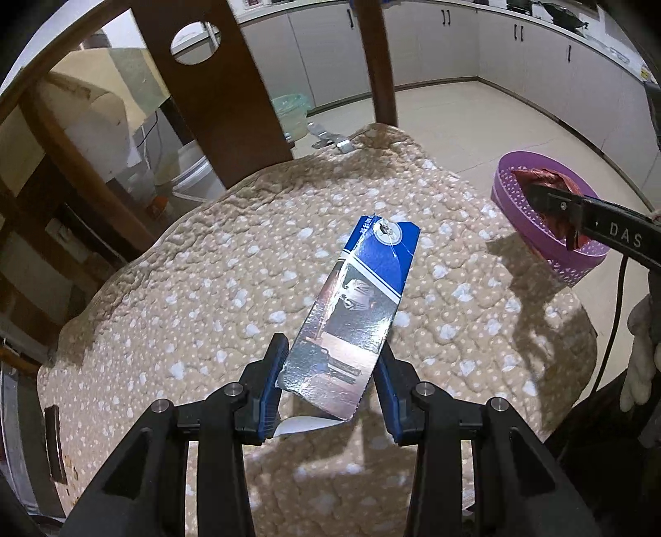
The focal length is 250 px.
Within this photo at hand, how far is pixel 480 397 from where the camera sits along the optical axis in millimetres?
136

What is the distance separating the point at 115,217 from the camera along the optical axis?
0.209m

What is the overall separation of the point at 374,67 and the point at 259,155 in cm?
17.3

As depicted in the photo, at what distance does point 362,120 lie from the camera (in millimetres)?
1166

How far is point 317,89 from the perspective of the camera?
1.187 metres

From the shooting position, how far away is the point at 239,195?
280mm

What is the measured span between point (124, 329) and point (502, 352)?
40.8 centimetres

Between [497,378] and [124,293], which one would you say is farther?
[124,293]

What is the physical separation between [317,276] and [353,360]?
0.133 meters

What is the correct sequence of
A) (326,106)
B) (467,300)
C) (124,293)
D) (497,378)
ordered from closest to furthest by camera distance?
(497,378)
(467,300)
(124,293)
(326,106)

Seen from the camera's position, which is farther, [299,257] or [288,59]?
[288,59]

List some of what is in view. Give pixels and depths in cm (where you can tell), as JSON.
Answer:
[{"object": "beige cushion cover", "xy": [231, 256], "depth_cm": 26.5}, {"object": "red wrapper", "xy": [541, 182]}, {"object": "wooden chair", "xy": [215, 95], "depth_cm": 18.9}, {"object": "flattened blue carton", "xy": [364, 306], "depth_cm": 10.0}]

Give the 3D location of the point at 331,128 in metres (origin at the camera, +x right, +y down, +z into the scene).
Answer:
(0.012, -0.770, 1.175)

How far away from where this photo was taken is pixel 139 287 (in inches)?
10.51

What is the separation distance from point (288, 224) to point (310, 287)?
0.089 metres

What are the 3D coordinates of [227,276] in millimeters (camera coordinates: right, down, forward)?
(-107, 1, 250)

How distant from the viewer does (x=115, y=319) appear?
258mm

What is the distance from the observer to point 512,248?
18.7 centimetres
